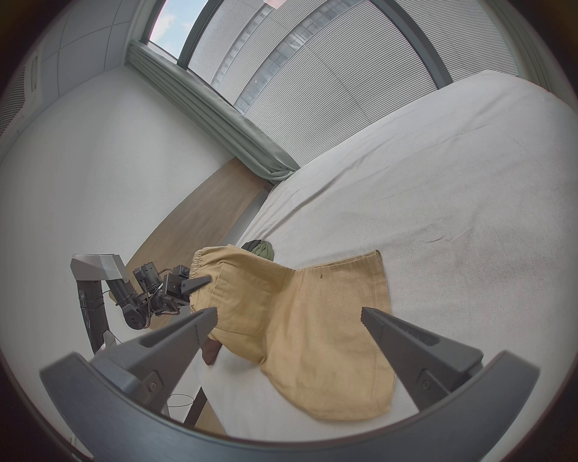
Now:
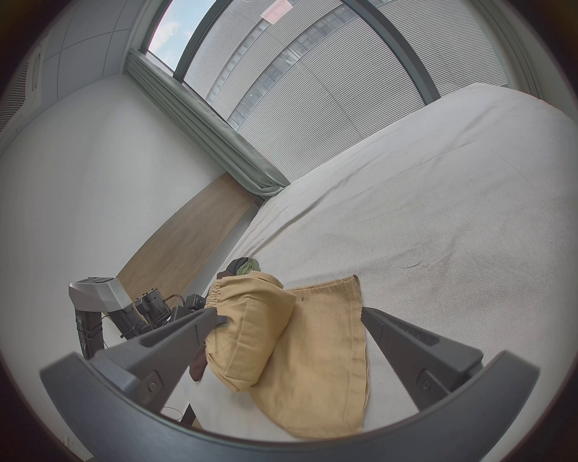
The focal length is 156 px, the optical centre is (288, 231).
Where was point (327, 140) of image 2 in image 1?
[338, 123]
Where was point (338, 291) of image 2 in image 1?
[360, 266]
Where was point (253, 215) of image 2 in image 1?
[262, 199]
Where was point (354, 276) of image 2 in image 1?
[376, 251]
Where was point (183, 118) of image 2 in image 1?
[189, 105]
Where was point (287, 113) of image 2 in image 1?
[296, 96]
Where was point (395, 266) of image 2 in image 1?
[418, 241]
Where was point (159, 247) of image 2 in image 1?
[169, 233]
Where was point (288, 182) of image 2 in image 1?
[298, 166]
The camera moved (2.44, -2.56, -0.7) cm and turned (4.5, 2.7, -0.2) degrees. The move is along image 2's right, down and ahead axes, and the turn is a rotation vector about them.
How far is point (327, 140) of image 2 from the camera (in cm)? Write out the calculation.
Same point in image 1: (338, 123)
Lens distortion: too large to triangulate
Depth ~ 106.3 cm
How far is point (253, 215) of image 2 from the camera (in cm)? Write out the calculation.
Same point in image 1: (262, 199)
Lens distortion: small
Without the rotation = (262, 199) rotated by (-4.5, -2.7, 0.2) degrees = (255, 211)
Shift in y = 211 - 215 = -4 px, too small to triangulate
Depth ~ 142.9 cm
